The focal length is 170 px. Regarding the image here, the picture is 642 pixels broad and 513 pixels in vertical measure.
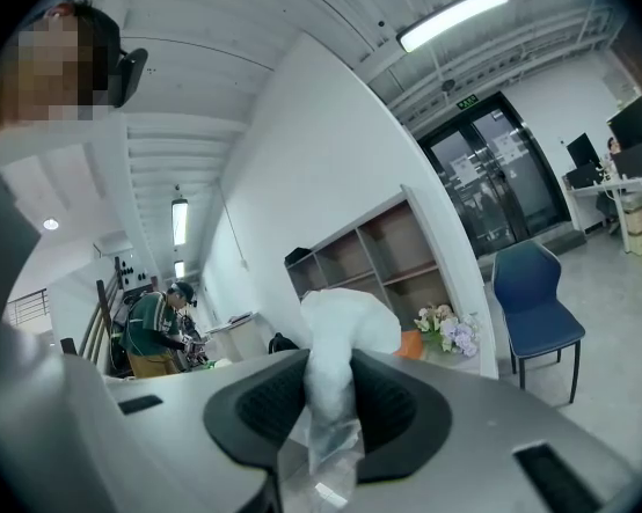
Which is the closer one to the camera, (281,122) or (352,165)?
(352,165)

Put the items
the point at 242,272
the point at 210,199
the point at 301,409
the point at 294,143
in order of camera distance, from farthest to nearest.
1. the point at 210,199
2. the point at 242,272
3. the point at 294,143
4. the point at 301,409

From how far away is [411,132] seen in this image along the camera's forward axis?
2331 millimetres

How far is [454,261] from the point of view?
60.6 cm

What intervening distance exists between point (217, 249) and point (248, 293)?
1162mm

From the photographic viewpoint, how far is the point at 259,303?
1.952 meters

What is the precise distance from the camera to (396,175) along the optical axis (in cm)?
70.2

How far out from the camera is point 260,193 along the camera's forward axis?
146.5 cm

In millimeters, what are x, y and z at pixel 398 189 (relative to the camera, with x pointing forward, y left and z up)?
(713, -343, 305)

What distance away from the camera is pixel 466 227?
7.997ft

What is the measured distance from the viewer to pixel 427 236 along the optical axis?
1.861 feet

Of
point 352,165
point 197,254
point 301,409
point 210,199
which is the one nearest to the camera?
point 301,409

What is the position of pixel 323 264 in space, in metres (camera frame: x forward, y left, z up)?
(0.986, -0.016, -0.046)

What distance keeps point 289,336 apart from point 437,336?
142.0 centimetres

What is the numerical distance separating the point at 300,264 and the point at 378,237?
2.013 feet

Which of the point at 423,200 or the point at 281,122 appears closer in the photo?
the point at 423,200

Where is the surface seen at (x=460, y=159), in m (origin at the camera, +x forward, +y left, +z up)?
(2.235, -2.349, 1.688)

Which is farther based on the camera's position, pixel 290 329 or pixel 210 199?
pixel 210 199

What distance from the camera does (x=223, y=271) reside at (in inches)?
106.19

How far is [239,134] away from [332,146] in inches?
53.64

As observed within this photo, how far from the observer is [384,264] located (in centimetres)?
79.8

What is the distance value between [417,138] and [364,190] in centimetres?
289.2

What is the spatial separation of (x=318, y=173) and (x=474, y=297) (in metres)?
1.032
